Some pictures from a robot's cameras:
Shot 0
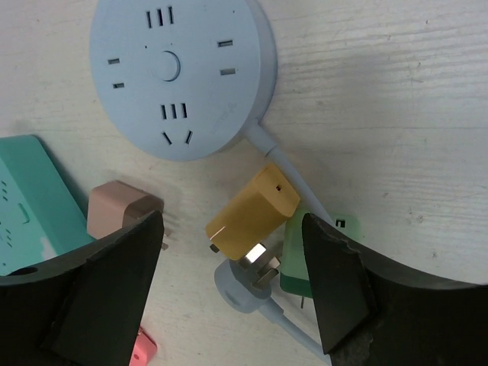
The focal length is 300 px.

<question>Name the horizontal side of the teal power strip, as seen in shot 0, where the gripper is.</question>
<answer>right</answer>
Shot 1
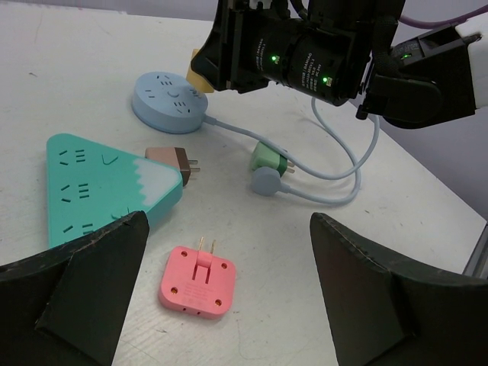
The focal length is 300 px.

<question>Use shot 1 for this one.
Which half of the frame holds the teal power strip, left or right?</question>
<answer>left</answer>
